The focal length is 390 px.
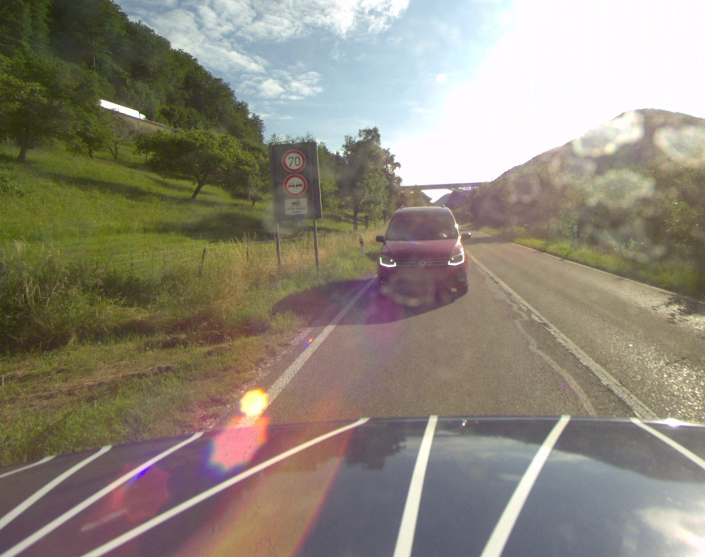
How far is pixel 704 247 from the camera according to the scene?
7.84m

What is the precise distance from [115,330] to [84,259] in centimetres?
1008

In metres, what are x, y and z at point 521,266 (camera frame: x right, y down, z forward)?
(5.33, -0.31, 11.54)

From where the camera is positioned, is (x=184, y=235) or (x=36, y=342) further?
(x=184, y=235)

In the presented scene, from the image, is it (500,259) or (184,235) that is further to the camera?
(184,235)

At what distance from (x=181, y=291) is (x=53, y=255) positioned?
9.07 metres

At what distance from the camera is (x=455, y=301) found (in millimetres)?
7600

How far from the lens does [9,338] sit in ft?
22.0

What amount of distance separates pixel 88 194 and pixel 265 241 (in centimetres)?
1028

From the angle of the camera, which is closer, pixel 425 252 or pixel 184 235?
pixel 425 252

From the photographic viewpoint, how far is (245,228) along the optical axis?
2810 cm

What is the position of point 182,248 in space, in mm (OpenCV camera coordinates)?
(-7359, -1549, 19817)

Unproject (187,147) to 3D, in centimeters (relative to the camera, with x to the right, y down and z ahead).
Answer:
(-1194, -1006, 3165)

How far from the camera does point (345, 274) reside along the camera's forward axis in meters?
10.8

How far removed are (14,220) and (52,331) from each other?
48.3ft

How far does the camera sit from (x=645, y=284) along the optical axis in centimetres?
749

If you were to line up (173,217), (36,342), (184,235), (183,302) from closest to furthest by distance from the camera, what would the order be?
1. (36,342)
2. (183,302)
3. (184,235)
4. (173,217)

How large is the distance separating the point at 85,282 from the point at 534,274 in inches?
378

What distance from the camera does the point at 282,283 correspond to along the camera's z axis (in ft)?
31.5

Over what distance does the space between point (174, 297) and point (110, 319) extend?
152cm

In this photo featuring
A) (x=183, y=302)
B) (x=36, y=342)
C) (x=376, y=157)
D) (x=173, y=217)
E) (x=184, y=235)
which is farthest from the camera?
(x=376, y=157)

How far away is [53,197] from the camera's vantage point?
22.7 m

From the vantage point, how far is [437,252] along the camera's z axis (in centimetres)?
742
